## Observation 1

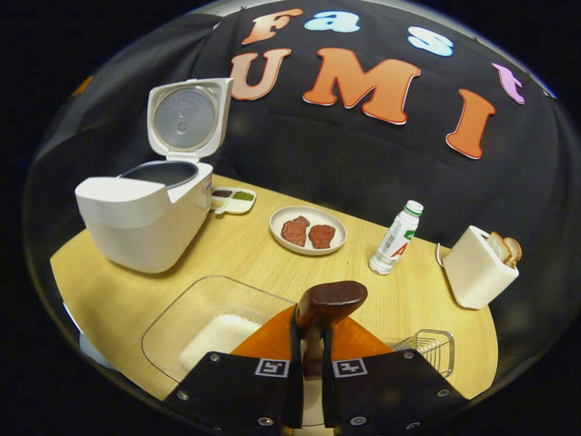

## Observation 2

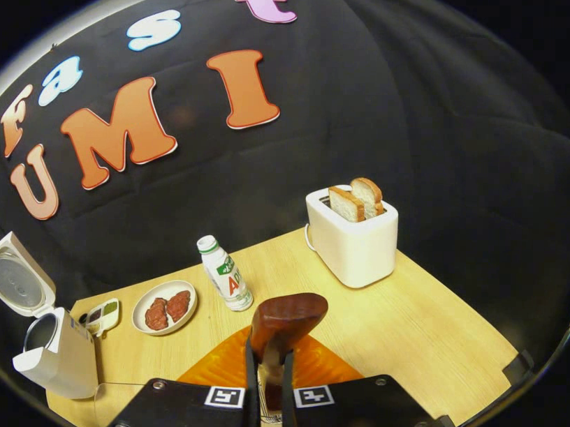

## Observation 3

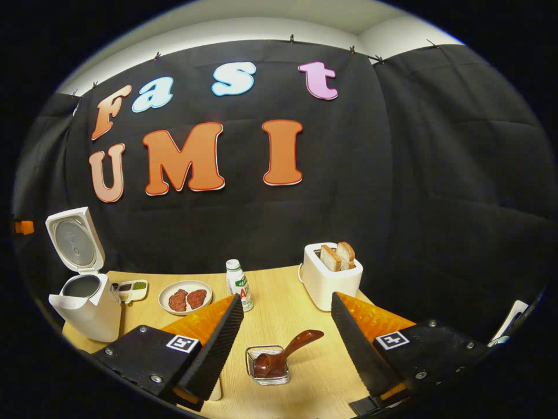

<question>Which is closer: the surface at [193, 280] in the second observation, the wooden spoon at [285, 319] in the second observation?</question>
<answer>Looks like the wooden spoon at [285, 319] in the second observation.</answer>
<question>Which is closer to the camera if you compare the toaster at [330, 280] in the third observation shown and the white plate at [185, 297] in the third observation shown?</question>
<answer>Going with the toaster.</answer>
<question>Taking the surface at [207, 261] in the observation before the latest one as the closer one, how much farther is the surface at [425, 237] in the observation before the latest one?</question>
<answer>Close to 401 mm.</answer>
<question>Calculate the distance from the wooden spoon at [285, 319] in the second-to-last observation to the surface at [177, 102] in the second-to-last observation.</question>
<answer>Around 687 mm.</answer>
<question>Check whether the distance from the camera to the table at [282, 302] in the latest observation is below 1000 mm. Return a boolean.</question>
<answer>True</answer>
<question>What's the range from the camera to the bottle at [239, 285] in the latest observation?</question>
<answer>Roughly 454 mm.</answer>
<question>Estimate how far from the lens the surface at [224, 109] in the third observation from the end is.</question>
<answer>326 mm or so.</answer>
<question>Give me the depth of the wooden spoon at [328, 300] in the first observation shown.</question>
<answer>Looks like 79 mm.</answer>
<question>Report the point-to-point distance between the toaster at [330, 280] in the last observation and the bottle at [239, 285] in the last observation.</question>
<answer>237 mm or so.</answer>
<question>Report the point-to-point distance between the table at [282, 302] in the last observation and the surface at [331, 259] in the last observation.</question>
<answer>Roughly 231 mm.</answer>
